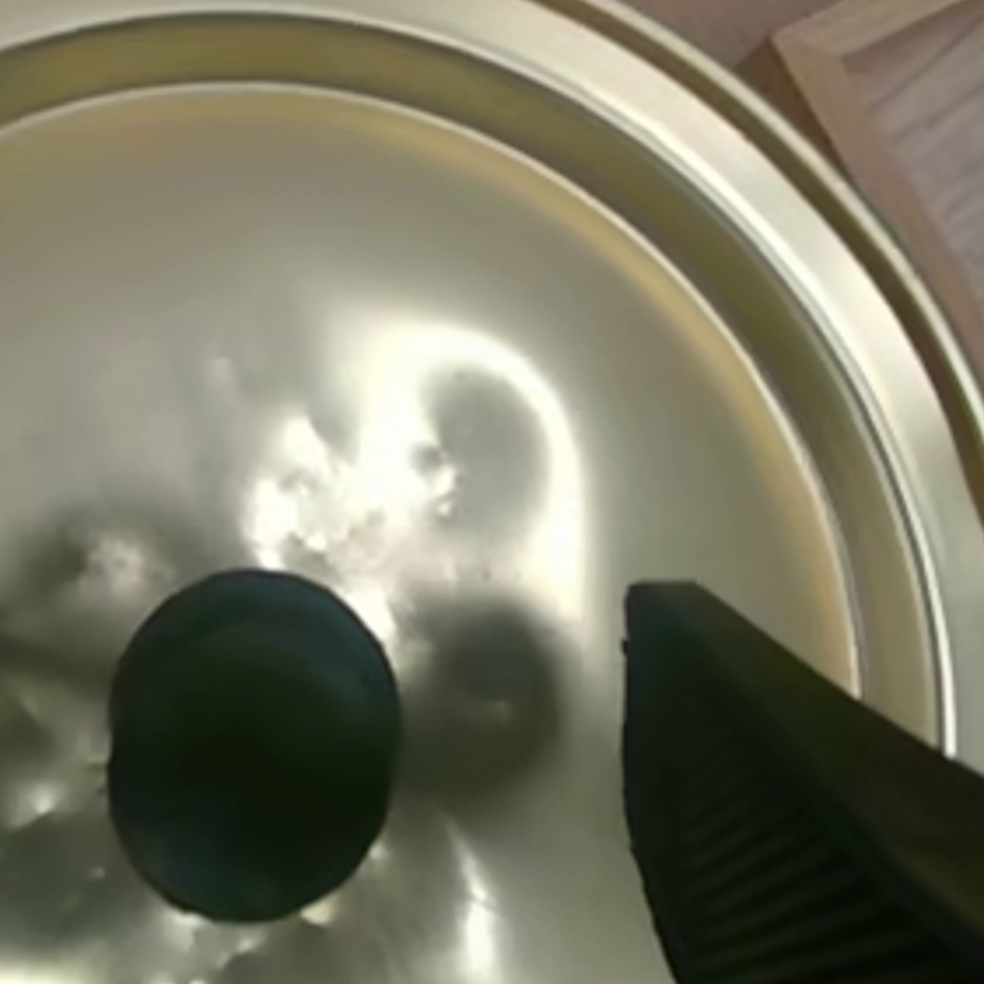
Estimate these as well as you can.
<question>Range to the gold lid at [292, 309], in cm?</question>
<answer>14.7</answer>
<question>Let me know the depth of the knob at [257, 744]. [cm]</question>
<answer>12.1</answer>
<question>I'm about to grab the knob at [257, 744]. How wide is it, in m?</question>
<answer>0.026</answer>
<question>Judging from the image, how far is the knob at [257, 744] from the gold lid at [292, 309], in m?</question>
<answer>0.046</answer>
